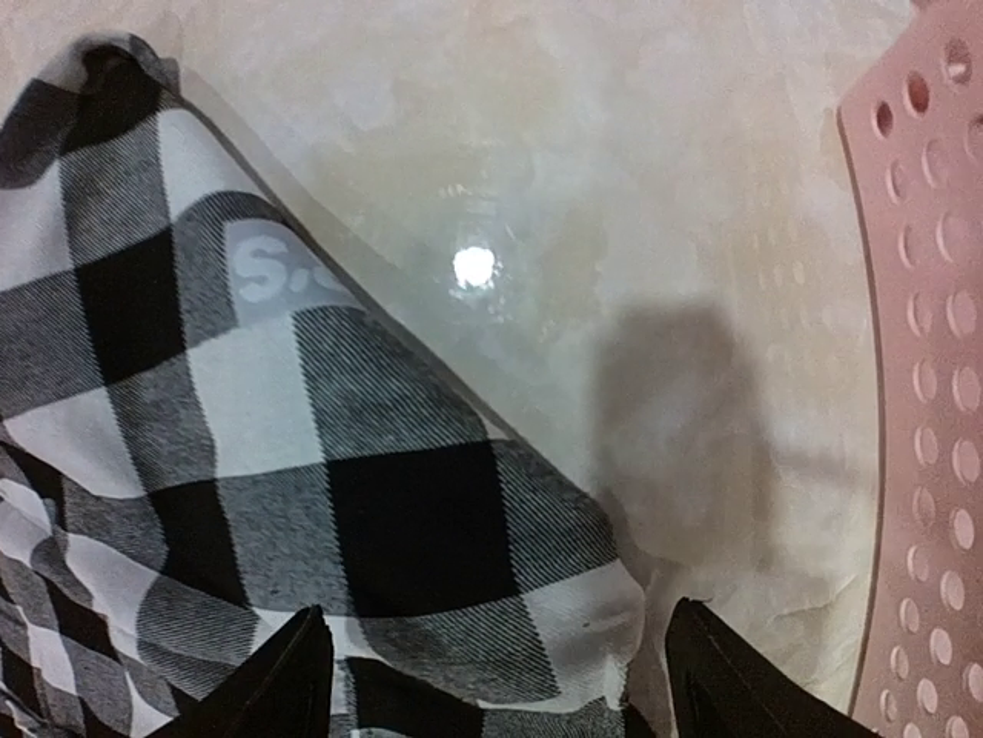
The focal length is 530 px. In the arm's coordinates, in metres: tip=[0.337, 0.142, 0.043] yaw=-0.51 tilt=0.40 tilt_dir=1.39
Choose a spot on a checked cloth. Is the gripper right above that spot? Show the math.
Checked cloth: at (307, 446)
Spot straight below the gripper: (506, 612)
Error right in the image ≈ -0.045 m
Error up in the image ≈ 0.035 m
Image right, in the arm's axes = (cos(yaw), sin(yaw)) = (cos(-0.51), sin(-0.51)) = (0.873, -0.488)
Image up, in the arm's axes = (-sin(yaw), cos(yaw)) = (0.488, 0.873)
Move = error right * image right + error up * image up = -0.045 * (0.873, -0.488) + 0.035 * (0.488, 0.873) = (-0.022, 0.053) m
New position = tip + move = (0.337, 0.142) + (-0.022, 0.053) = (0.315, 0.195) m
Length of the move = sqrt((-0.022)^2 + 0.053^2) = 0.057 m
Lined up (within 0.02 m)? 0.057 >= 0.02, so no
